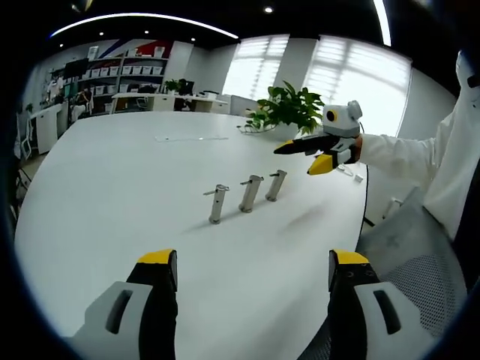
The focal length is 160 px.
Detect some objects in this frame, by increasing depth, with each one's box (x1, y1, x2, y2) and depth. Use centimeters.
1. silver metal cylinder: [203, 184, 230, 224], 20.5 cm
2. silver metal cylinder: [238, 175, 263, 213], 25.0 cm
3. silver metal cylinder: [266, 170, 287, 202], 30.6 cm
4. green potted plant: [244, 81, 324, 141], 79.0 cm
5. green potted plant: [165, 80, 178, 94], 244.6 cm
6. white window blind: [223, 35, 289, 100], 289.2 cm
7. white storage box: [142, 66, 152, 74], 297.2 cm
8. white desk: [110, 92, 228, 114], 309.4 cm
9. white storage box: [152, 66, 163, 75], 318.7 cm

